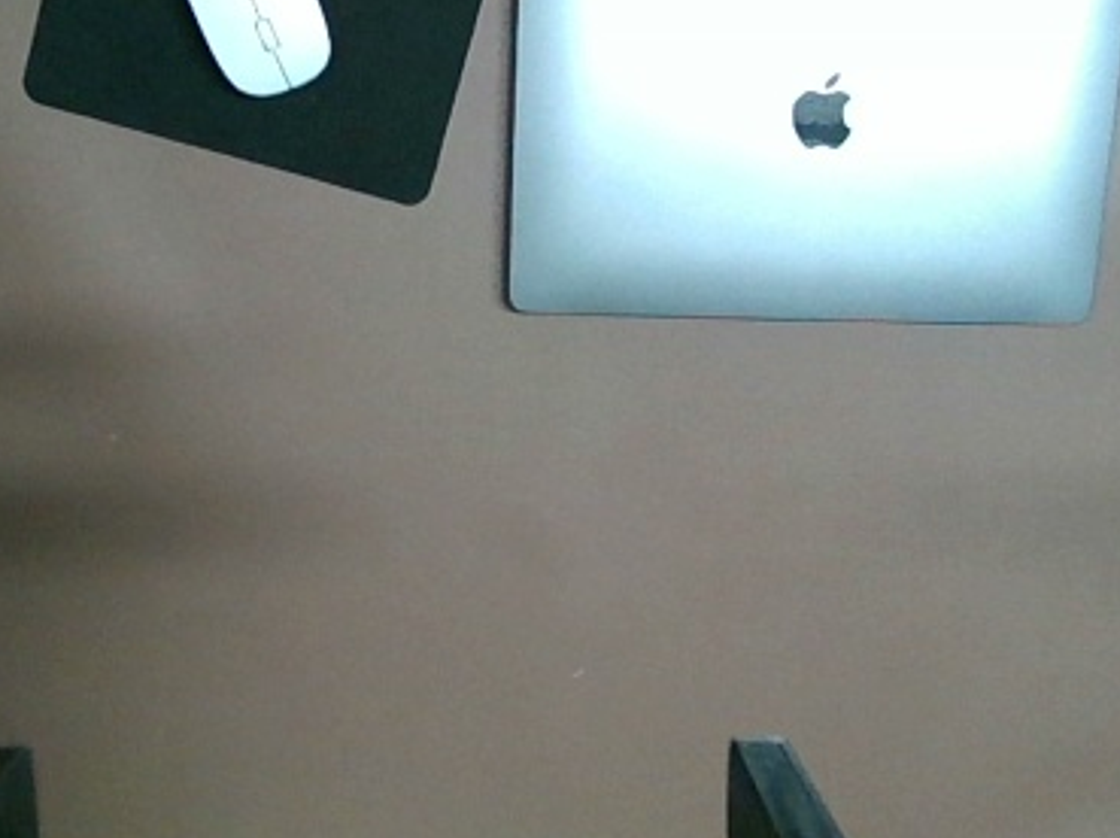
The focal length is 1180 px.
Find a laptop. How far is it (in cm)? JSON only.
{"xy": [805, 104], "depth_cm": 58.7}
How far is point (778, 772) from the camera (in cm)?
13.6
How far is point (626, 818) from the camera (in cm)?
66.2
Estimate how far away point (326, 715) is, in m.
0.65
